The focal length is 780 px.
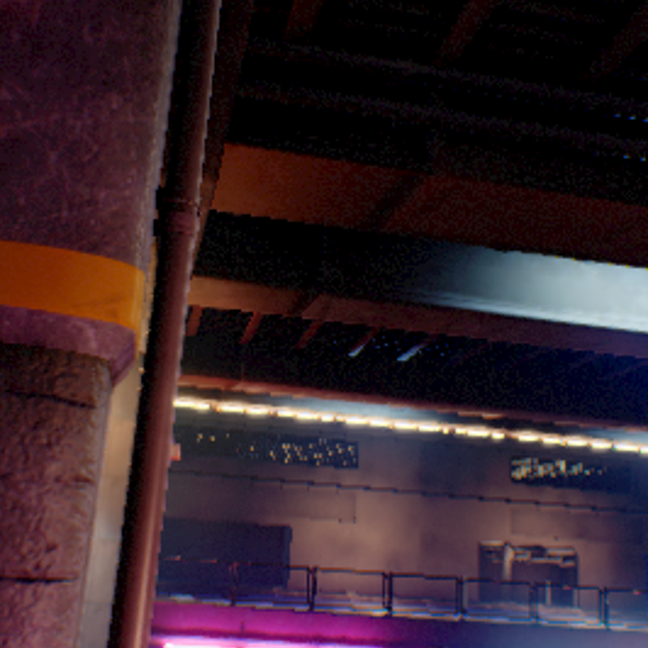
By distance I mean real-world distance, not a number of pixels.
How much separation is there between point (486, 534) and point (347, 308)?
3639 cm

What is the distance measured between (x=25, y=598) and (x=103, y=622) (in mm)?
17350

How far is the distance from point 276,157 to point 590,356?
18.5 meters

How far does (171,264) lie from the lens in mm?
4315

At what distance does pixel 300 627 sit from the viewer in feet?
80.1

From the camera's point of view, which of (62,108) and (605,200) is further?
(605,200)

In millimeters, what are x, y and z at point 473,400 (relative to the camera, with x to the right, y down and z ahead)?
(4887, 2488, 26536)

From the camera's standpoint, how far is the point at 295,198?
393 inches

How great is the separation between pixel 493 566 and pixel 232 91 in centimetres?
4794

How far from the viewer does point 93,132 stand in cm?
388

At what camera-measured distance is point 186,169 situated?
445 cm

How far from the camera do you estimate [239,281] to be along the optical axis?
45.5ft

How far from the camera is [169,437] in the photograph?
416cm

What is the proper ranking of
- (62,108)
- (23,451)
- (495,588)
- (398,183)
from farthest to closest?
(495,588) > (398,183) > (62,108) > (23,451)

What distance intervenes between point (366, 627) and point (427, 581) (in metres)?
22.9

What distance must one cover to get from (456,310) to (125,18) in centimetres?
1147

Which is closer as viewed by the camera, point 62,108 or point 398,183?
point 62,108

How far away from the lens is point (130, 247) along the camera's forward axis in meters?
3.91

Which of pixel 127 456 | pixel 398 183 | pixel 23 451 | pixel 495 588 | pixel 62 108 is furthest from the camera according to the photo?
pixel 495 588

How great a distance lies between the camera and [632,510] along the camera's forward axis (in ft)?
166

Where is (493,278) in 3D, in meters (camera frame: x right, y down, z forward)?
(3.17, -0.89, 15.07)

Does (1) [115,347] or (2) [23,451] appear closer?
(2) [23,451]

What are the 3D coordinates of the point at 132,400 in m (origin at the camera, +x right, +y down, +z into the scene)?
(-5.11, 1.99, 20.44)
